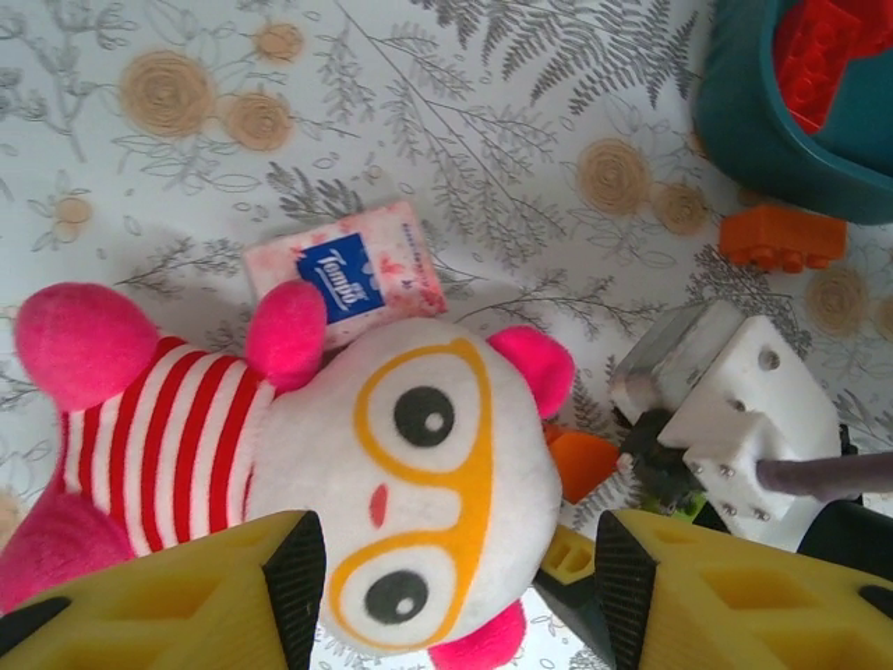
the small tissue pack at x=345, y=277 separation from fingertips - 6.0 inches
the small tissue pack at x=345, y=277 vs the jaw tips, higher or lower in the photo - higher
